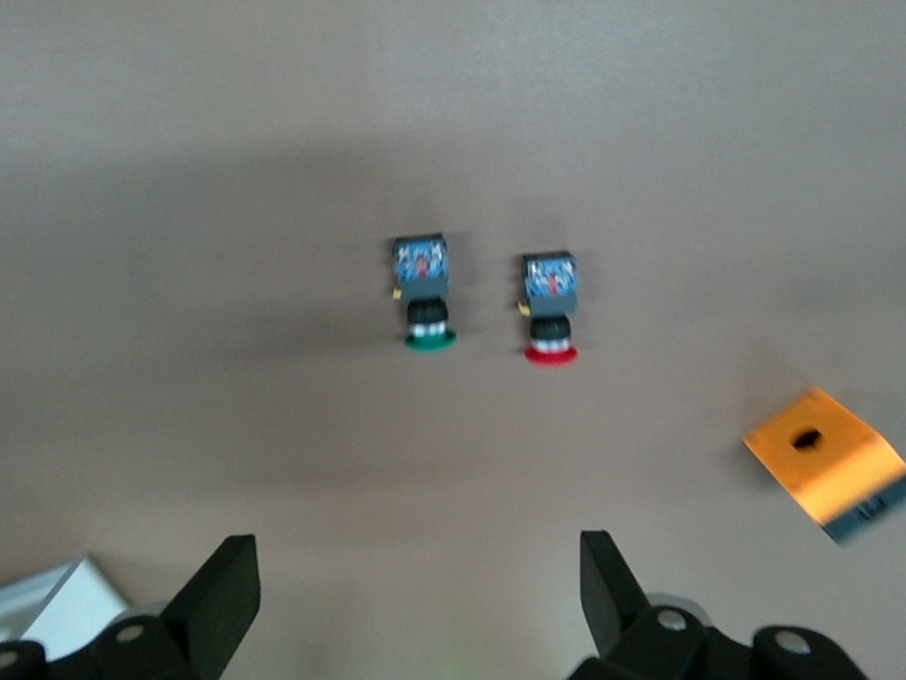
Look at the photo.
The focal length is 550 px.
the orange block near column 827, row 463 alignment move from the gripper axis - 27.7 cm to the right, 5.2 cm down
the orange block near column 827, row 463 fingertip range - 35.5 cm
